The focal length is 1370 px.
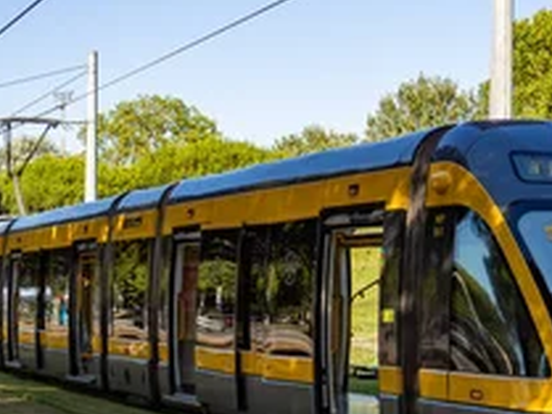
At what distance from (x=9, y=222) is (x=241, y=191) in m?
12.0

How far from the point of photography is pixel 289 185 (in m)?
14.6

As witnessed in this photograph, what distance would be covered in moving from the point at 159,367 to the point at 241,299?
3.10 meters

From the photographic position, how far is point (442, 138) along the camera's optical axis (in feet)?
39.0

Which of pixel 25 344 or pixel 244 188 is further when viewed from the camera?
pixel 25 344

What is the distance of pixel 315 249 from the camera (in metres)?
13.7

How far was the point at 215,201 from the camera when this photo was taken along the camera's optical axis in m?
16.5

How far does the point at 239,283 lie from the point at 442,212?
4.33 meters

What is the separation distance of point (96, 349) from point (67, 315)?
1.80m

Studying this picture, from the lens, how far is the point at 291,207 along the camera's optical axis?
47.1 ft

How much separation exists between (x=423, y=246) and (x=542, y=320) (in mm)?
1632

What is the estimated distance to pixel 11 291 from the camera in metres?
25.6

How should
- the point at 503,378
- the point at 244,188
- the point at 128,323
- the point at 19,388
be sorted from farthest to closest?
the point at 19,388, the point at 128,323, the point at 244,188, the point at 503,378

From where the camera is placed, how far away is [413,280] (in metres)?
11.7

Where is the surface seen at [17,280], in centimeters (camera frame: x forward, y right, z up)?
(2514, -481, -138)

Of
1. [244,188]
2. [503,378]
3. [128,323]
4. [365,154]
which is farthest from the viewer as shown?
[128,323]

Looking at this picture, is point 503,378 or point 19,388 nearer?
point 503,378

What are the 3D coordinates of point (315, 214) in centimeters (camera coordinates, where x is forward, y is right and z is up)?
(1382, 40, -8)

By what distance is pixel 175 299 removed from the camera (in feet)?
56.6

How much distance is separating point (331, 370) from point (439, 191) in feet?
9.00

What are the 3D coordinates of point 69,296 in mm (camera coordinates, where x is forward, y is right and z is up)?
(21910, -3333, -1453)

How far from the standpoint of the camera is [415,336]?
37.9 ft
